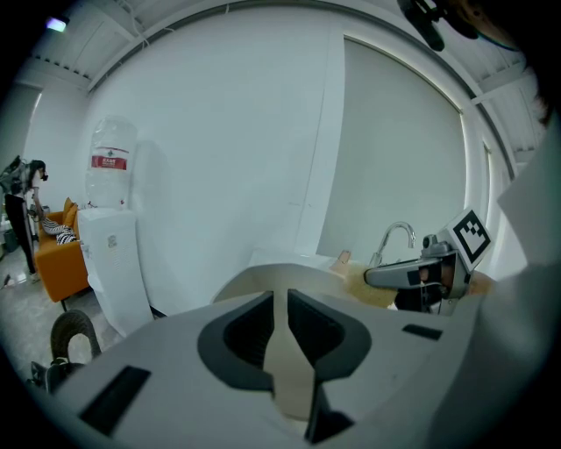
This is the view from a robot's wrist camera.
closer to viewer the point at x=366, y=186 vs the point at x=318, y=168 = The point at x=318, y=168
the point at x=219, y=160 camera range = 49.4 cm
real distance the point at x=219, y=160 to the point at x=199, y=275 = 54.9 cm
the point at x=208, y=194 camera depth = 51.6 cm
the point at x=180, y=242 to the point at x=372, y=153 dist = 108.8 cm
